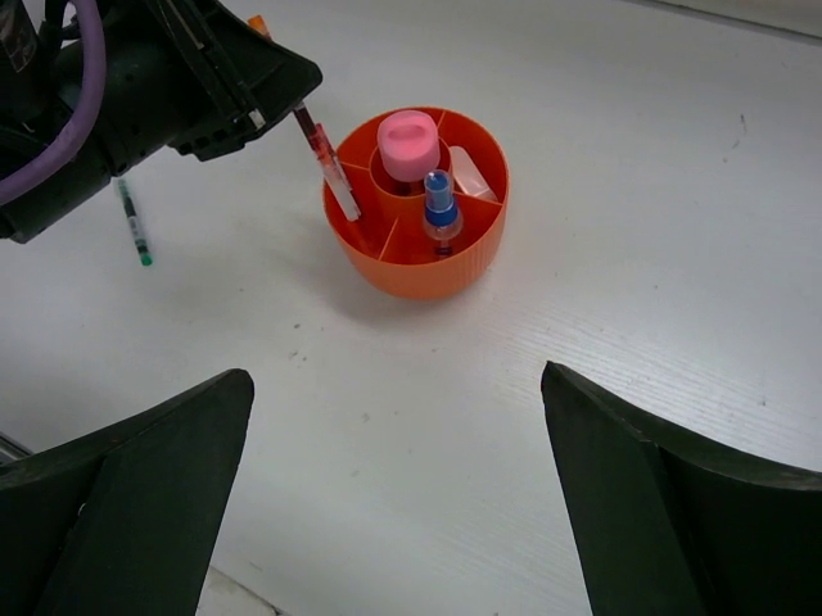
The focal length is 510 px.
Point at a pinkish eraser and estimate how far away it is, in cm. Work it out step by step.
Position in the image: (406, 134)
Edges: (404, 110), (413, 182)
Size in pixels = √((413 − 404)² + (182 − 110)²) = 73 px
True size ≈ 4.8 cm
Depth = focal length × true size ÷ size in pixels = 510 × 4.8 ÷ 73 = 33.5 cm
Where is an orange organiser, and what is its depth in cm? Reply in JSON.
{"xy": [406, 247], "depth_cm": 40.5}
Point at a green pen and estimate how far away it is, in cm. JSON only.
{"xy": [138, 236], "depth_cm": 51.5}
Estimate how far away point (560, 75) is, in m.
0.537
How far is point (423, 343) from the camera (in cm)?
45.0
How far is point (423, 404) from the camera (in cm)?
43.1
